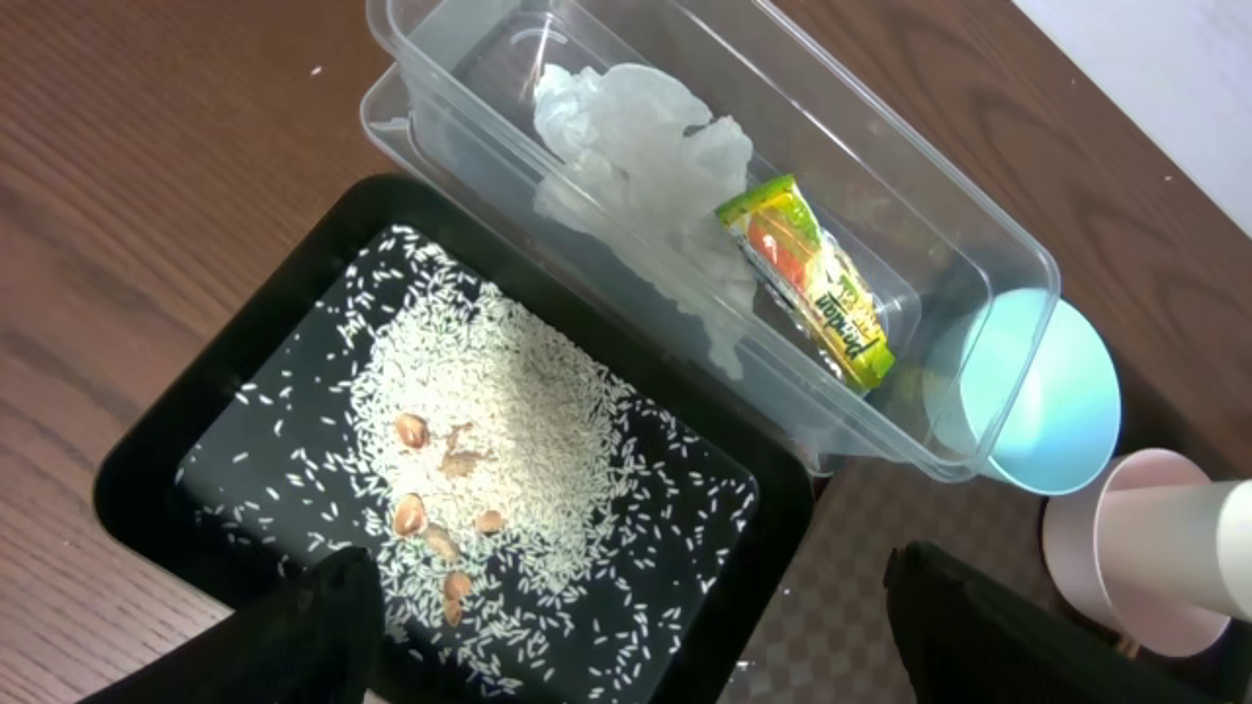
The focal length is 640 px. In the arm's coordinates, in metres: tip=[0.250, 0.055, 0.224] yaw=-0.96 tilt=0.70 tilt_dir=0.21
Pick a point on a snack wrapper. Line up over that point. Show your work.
Snack wrapper: at (803, 264)
Where the gripper would land: (482, 503)
Error right in the image ≈ 0.169 m
Error up in the image ≈ 0.132 m
Image right, in the arm's axes = (cos(yaw), sin(yaw)) = (cos(-0.96), sin(-0.96)) = (0.574, -0.819)
Image up, in the arm's axes = (-sin(yaw), cos(yaw)) = (0.819, 0.574)
Move = error right · image right + error up · image up = 0.169 · (0.574, -0.819) + 0.132 · (0.819, 0.574) = (0.205, -0.063) m
New position = tip + move = (0.250, 0.055) + (0.205, -0.063) = (0.455, -0.008) m
Length of the move = √(0.205² + (-0.063)²) = 0.214 m
Already lined up (within 0.02 m)? 0.214 ≥ 0.02, so no
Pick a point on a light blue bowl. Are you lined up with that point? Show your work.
Light blue bowl: at (1063, 423)
Where the gripper would land: (482, 503)
Error right in the image ≈ 0.353 m
Error up in the image ≈ 0.047 m
Image right, in the arm's axes = (cos(yaw), sin(yaw)) = (cos(-0.96), sin(-0.96)) = (0.574, -0.819)
Image up, in the arm's axes = (-sin(yaw), cos(yaw)) = (0.819, 0.574)
Move = error right · image right + error up · image up = 0.353 · (0.574, -0.819) + 0.047 · (0.819, 0.574) = (0.241, -0.262) m
New position = tip + move = (0.250, 0.055) + (0.241, -0.262) = (0.491, -0.207) m
Length of the move = √(0.241² + (-0.262)²) = 0.356 m
Lined up (within 0.02 m)? 0.356 ≥ 0.02, so no
